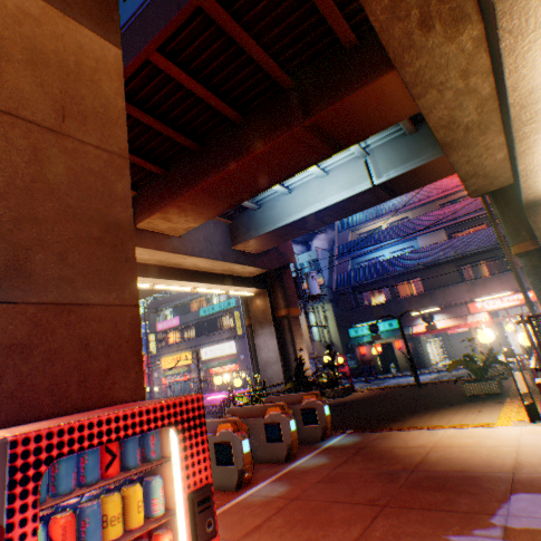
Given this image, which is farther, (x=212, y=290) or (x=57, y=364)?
(x=212, y=290)

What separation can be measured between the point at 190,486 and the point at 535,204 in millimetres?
16658

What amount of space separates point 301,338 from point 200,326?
982 inches

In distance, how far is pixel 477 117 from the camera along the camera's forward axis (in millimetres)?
8741

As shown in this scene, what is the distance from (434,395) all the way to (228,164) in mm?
11474

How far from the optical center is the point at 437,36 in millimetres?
6044

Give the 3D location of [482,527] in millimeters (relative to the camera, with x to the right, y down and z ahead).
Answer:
(2384, 2887, 4552)

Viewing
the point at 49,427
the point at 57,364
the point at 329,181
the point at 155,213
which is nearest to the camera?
the point at 49,427

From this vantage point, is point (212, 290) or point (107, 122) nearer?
point (107, 122)

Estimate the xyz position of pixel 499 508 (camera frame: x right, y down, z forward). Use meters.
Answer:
(2.80, 2.90, 4.94)

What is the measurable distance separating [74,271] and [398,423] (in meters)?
10.3

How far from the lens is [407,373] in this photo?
91.1 ft

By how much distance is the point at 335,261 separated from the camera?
34542 millimetres

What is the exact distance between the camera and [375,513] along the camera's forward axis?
529cm

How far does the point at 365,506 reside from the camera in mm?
5555

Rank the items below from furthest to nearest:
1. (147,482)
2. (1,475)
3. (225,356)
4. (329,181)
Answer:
(225,356)
(329,181)
(147,482)
(1,475)

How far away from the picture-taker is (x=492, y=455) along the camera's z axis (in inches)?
270

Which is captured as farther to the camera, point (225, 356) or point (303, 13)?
point (225, 356)

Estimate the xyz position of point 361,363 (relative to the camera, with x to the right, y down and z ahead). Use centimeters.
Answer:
(755, 760, 3157)

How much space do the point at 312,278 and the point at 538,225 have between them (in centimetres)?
1292

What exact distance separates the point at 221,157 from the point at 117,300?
8.42 m

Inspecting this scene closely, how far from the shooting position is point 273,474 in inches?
306

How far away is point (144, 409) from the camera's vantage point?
1998 mm
